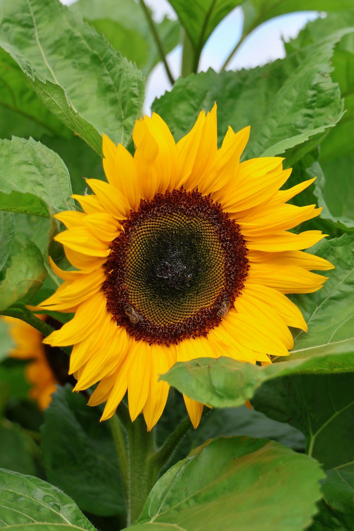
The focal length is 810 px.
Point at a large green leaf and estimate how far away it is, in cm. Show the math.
Pixel: (264, 101)
Endpoints: (153, 109), (337, 95)
Size in the image = sqrt((337 - 153)^2 + (109 - 95)^2) = 185 px
Physical size ≈ 13.9 cm
Distance = focal length * physical size / size in the image = 810 * 13.9 / 185 = 60.9 cm
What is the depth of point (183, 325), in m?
0.567
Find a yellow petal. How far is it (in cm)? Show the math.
Pixel: (204, 152)
Endpoints: (192, 189), (216, 106)
Size in the image = sqrt((216 - 192)^2 + (189 - 106)^2) = 86 px
Physical size ≈ 5.6 cm
Distance = focal length * physical size / size in the image = 810 * 5.6 / 86 = 52.7 cm
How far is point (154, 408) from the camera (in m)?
0.528
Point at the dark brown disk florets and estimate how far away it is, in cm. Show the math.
Pixel: (175, 267)
Endpoints: (136, 338), (211, 200)
Size in the image = sqrt((211 - 136)^2 + (338 - 200)^2) = 157 px
Physical size ≈ 11.0 cm
Distance = focal length * physical size / size in the image = 810 * 11.0 / 157 = 56.8 cm
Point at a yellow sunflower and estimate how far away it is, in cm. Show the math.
Pixel: (180, 262)
Endpoints: (90, 403), (246, 129)
Size in the image = sqrt((246 - 90)^2 + (403 - 129)^2) = 315 px
Physical size ≈ 21.2 cm
Distance = focal length * physical size / size in the image = 810 * 21.2 / 315 = 54.5 cm
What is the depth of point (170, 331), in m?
0.564
